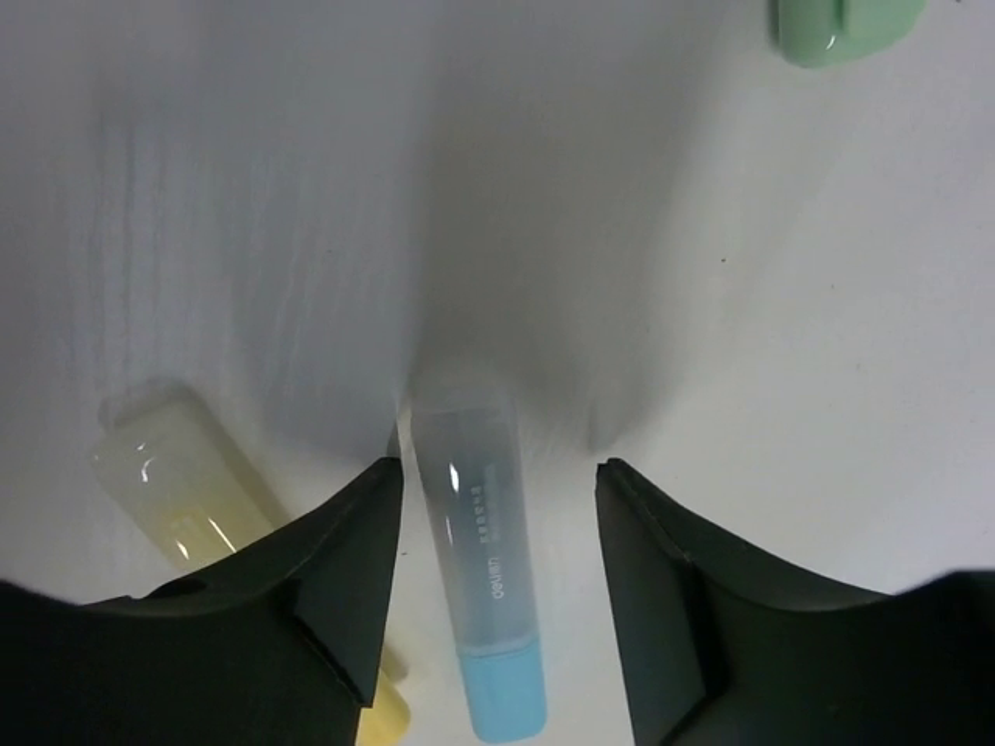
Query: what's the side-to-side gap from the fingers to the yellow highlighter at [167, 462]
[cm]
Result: Left 7.6 centimeters.
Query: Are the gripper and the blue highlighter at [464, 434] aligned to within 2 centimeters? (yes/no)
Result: Yes.
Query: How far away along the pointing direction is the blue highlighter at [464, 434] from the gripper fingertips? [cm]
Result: 0.7 centimeters.
